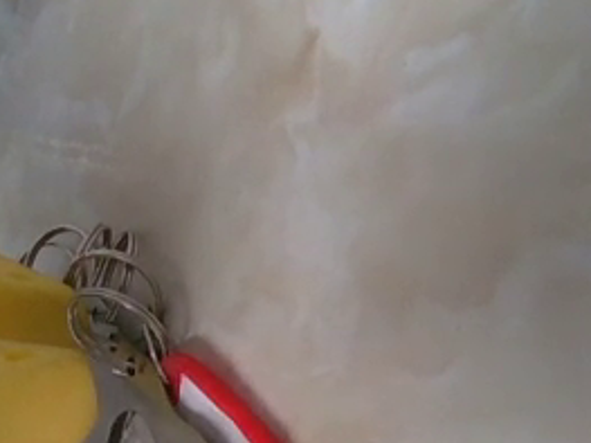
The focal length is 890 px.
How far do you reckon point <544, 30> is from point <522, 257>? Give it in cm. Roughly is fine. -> 3
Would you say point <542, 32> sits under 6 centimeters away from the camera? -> No.
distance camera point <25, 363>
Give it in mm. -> 152
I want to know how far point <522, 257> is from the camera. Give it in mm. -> 121
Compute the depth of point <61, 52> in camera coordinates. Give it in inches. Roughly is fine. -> 10
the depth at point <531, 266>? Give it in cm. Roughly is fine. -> 12
